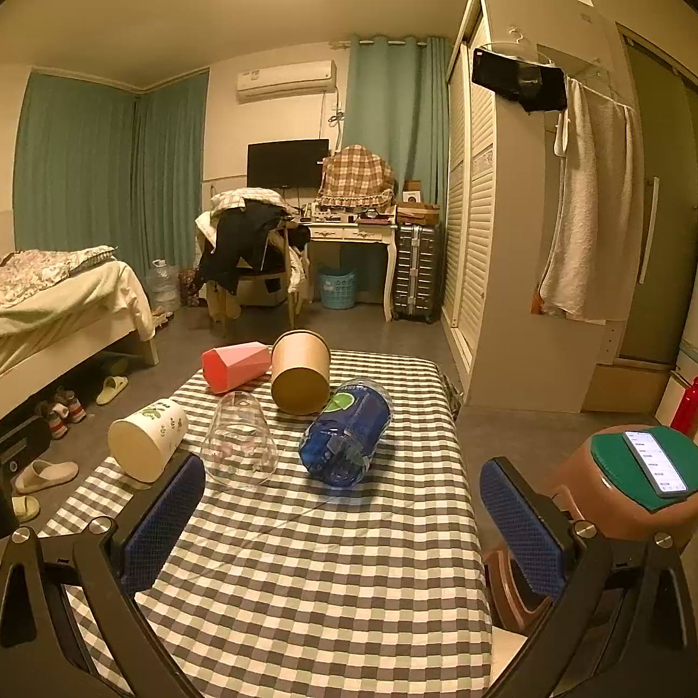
(1) If the camera were centred on the blue plastic cup seen at x=347, y=432 and should pan to centre the pink faceted cup seen at x=236, y=365, which pan direction would be an error, right or left?
Solution: Right
(2) Would the pink faceted cup seen at x=236, y=365 need a longer hook than the blue plastic cup seen at x=347, y=432 to pull it in to the camera?
Solution: Yes
(3) To give the pink faceted cup seen at x=236, y=365 more sideways clearance from the blue plastic cup seen at x=347, y=432, which way should the pink faceted cup seen at x=236, y=365 be slid in the image, right or left?
Solution: Left
(4) After exchanging the positions of the pink faceted cup seen at x=236, y=365 and the blue plastic cup seen at x=347, y=432, would the camera see the blue plastic cup seen at x=347, y=432 as the nearer of the two?
Solution: No
